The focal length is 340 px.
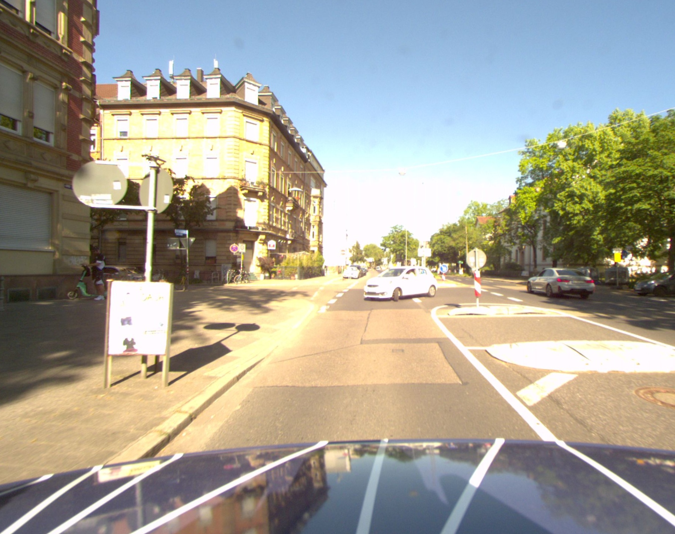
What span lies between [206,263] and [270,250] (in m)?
5.64

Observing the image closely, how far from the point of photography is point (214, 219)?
32066mm

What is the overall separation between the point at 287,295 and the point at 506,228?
34054 millimetres

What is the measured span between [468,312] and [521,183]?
4121 centimetres

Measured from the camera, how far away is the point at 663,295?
16170 millimetres

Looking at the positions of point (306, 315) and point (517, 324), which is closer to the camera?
point (517, 324)

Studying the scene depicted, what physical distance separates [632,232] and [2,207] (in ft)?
124

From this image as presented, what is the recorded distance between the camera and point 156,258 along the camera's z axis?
108 ft

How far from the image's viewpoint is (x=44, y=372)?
17.9ft

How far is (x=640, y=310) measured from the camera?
1154cm

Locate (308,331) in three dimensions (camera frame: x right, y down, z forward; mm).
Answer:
(-688, 1692, 9212)

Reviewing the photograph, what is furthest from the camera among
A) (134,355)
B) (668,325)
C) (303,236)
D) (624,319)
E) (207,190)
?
(303,236)

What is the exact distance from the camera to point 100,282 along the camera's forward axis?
13259mm

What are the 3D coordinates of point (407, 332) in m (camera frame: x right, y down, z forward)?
(1.83, 1.67, 8.54)

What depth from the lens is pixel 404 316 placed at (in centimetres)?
1096

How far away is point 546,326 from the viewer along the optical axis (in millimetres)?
8496

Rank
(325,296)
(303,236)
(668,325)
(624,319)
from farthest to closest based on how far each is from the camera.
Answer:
(303,236), (325,296), (624,319), (668,325)

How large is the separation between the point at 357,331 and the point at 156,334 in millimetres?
5248

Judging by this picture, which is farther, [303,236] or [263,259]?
[303,236]

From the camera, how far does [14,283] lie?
11.8 m

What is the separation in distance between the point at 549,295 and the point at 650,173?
12.1 metres

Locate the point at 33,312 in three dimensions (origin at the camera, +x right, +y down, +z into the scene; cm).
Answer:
(-827, 126, 1077)
